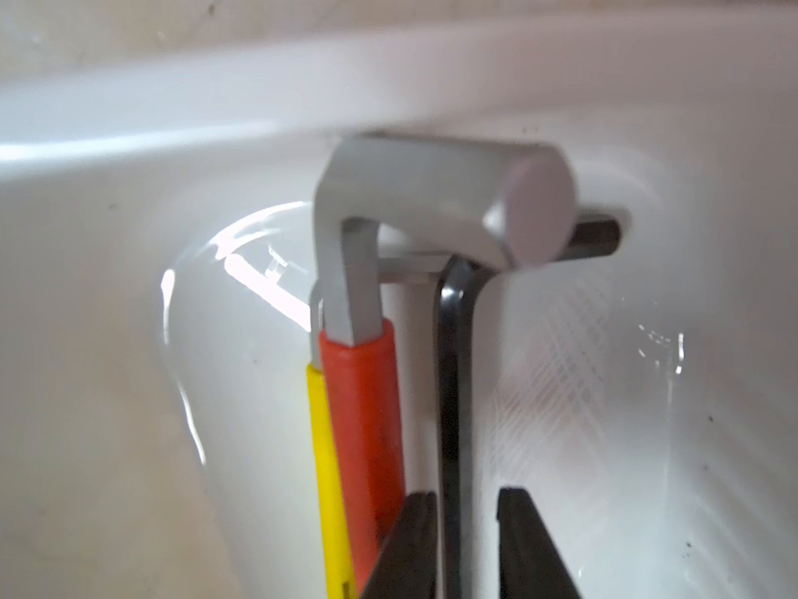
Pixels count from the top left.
Which way should I jog the tool to line it up with the red-sleeved key at (x=364, y=406), left or right?
[a] right
[b] left
b
What left/right and up/down correction puts the bare black key at (x=456, y=381) dead ahead of the jaws?
0.1 cm left, 2.0 cm up
5 cm forward along the gripper axis — would that still leave it short of the bare black key at (x=456, y=381)?
[a] No
[b] Yes
a
In the end effector frame, what up/down move lines me up with the red-sleeved key at (x=364, y=406)?
[a] 3.5 cm up
[b] 3.5 cm down
a
